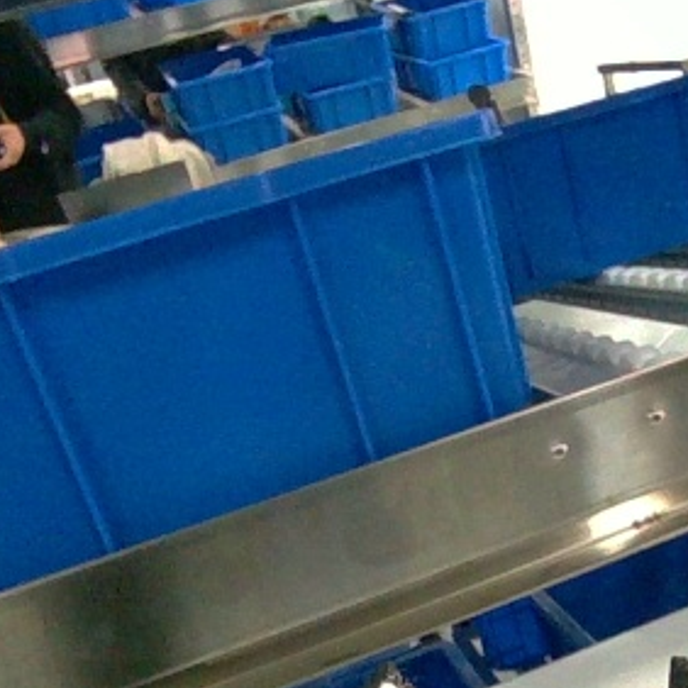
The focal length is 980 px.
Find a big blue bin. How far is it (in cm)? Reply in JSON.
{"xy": [57, 401], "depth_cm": 44.0}
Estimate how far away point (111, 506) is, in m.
0.46
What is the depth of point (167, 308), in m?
0.44
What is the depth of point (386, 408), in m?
0.49
